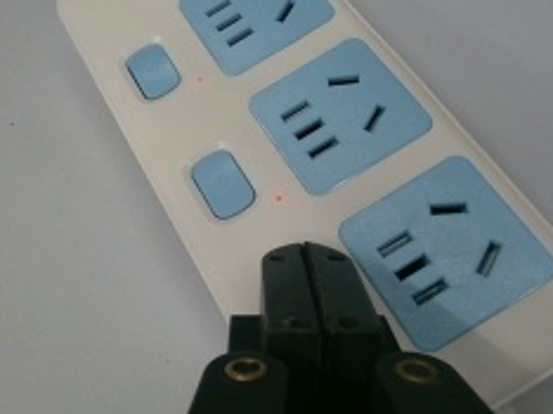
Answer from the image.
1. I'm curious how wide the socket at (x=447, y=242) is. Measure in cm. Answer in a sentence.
From the image, the width of the socket at (x=447, y=242) is estimated at 3 centimeters.
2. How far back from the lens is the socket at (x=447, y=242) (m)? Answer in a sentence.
The socket at (x=447, y=242) is at a depth of 0.11 meters.
